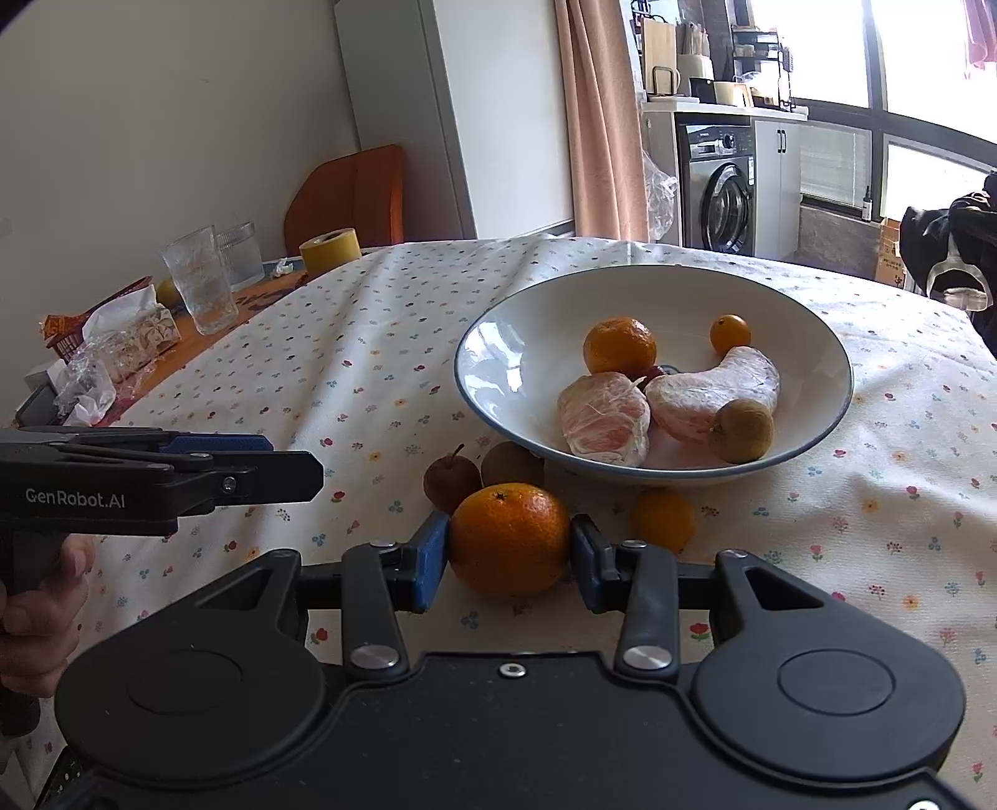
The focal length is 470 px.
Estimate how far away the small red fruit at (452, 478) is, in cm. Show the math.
Physical span ≈ 2.5 cm
Edge pixels: (429, 499), (472, 462)
Span in pixels = √((472 - 429)² + (499 - 462)²) = 57 px
Distance from the camera = focal length · physical span / span in pixels = 470 · 2.5 / 57 = 20.6 cm
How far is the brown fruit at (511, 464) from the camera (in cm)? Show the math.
Physical span ≈ 2.7 cm
Edge pixels: (480, 464), (544, 464)
Span in pixels = 544 - 480 = 64 px
Distance from the camera = focal length · physical span / span in pixels = 470 · 2.7 / 64 = 19.8 cm
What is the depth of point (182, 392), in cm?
35.0
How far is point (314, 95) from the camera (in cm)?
106.1
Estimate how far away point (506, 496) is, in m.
0.129
